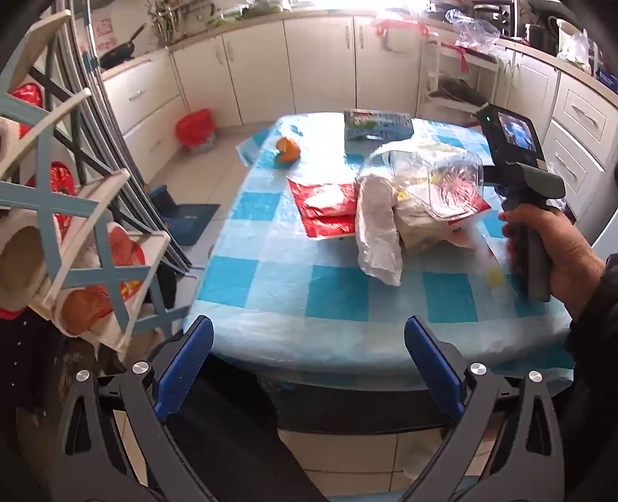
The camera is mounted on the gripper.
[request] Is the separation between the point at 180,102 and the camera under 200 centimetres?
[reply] Yes
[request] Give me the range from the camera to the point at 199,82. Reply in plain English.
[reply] The photo places the point at 199,82 at a depth of 111.7 centimetres.
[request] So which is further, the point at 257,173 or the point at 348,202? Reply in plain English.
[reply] Comparing the point at 348,202 and the point at 257,173, the more distant object is the point at 257,173.
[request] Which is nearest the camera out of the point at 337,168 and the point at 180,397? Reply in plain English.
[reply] Comparing how far the point at 337,168 and the point at 180,397 are from the camera, the nearer is the point at 180,397.
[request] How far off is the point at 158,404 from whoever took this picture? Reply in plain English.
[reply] The point at 158,404 lies at roughly 5.4 centimetres from the camera.
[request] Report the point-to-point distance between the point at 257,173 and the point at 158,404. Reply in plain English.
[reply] The segment joining the point at 257,173 and the point at 158,404 has a length of 33.9 centimetres.
